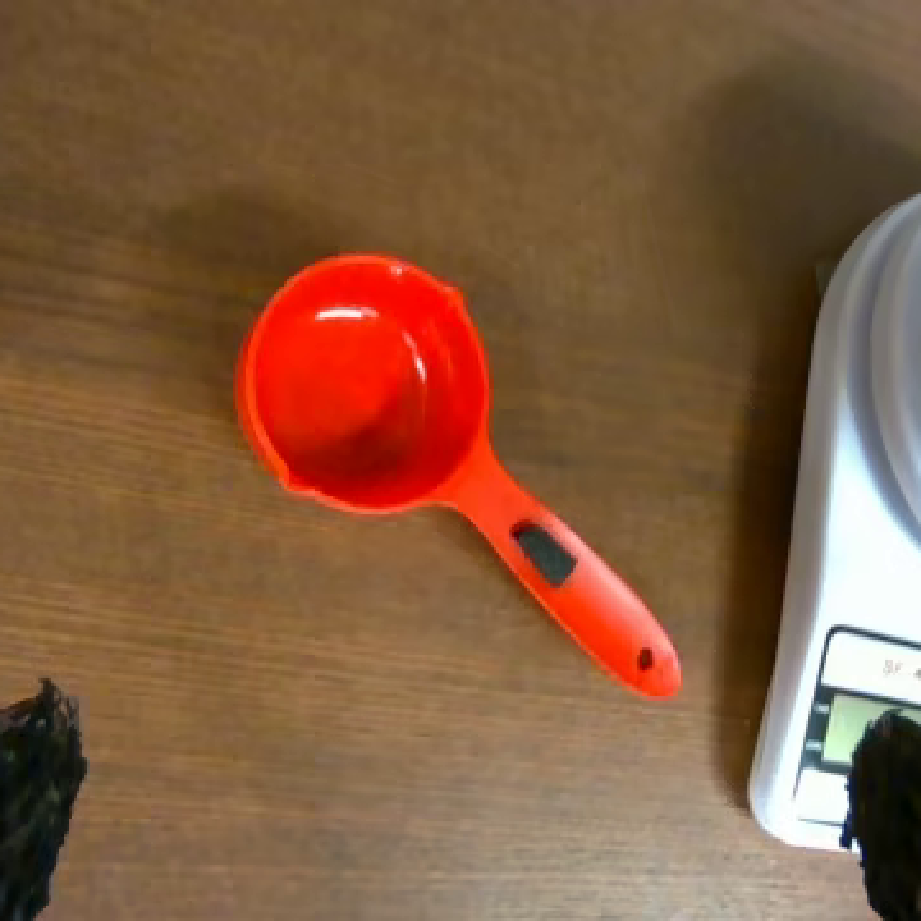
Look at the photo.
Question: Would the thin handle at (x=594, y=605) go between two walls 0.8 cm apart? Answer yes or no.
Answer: no

